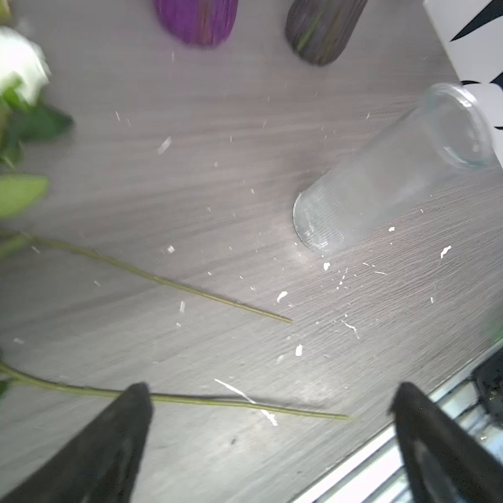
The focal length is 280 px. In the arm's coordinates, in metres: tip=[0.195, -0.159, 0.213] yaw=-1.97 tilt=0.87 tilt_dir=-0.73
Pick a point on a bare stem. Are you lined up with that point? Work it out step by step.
Bare stem: at (195, 400)
Spot straight below the gripper: (189, 367)
Offset right in the picture ≈ 0.007 m
Offset up in the picture ≈ -0.027 m
Picture right, in the arm's axes = (cos(yaw), sin(yaw)) = (cos(-1.97), sin(-1.97)) = (-0.389, -0.921)
Picture up, in the arm's axes = (-sin(yaw), cos(yaw)) = (0.921, -0.389)
Move = offset right × picture right + offset up × picture up = 0.007 × (-0.389, -0.921) + (-0.027) × (0.921, -0.389) = (-0.028, 0.004) m
Goal = tip + move = (0.195, -0.159) + (-0.028, 0.004) = (0.167, -0.155) m
Length of the move = √((-0.028)² + 0.004²) = 0.028 m
Lined up (within 0.02 m)? 0.028 ≥ 0.02, so no
